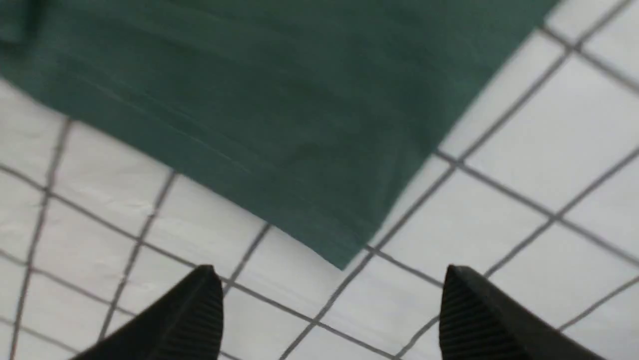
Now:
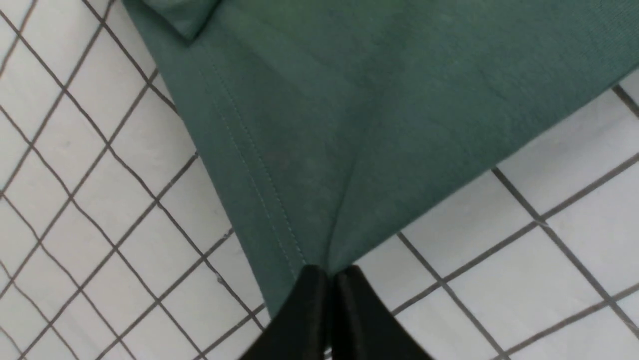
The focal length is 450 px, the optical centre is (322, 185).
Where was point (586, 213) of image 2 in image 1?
[513, 154]
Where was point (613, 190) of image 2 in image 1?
[537, 123]
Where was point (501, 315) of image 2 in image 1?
hidden
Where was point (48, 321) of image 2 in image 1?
out of view
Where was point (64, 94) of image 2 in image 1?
out of view
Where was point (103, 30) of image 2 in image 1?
out of view
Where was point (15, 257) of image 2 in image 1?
out of view
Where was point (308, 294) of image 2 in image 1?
on the gripper
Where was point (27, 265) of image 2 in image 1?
out of view
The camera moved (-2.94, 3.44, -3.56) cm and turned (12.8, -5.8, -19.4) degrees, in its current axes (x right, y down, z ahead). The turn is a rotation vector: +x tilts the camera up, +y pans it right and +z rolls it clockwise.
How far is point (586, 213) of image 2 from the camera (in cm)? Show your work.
Match in image 1: (513, 154)
Lens distortion: small
Without the rotation = (513, 154) rotated by (-12.8, 5.8, 19.4) degrees = (556, 333)
Shift in y = 333 - 213 = 120 px
Pixels from centre = 333 - 185 = 148 px
Depth = (focal length · move down - pixels from centre · move ahead) / shift = (450 · 3.44 - 148 · (-3.56)) / 120 = (1548 - (-526.88)) / 120 = 2074.88 / 120 = 17.3 cm
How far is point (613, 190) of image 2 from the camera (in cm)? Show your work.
Match in image 1: (537, 123)
Lens distortion: small
Without the rotation = (537, 123) rotated by (-12.8, 5.8, 19.4) degrees = (590, 310)
Shift in y = 310 - 190 = 120 px
Pixels from centre = 310 - 185 = 125 px
Depth = (focal length · move down - pixels from centre · move ahead) / shift = (450 · 3.44 - 125 · (-3.56)) / 120 = (1548 - (-445)) / 120 = 1993 / 120 = 16.6 cm
